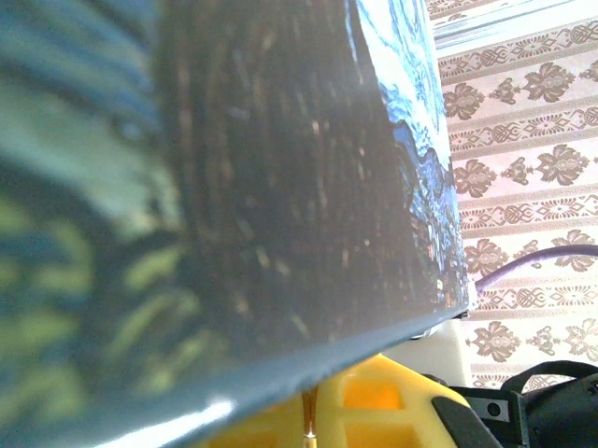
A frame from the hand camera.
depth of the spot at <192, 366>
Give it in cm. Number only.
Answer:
4.2
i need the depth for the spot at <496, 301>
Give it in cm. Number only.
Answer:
61.5
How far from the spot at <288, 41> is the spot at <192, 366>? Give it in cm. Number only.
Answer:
5.7
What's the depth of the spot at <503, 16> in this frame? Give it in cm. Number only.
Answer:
60.7
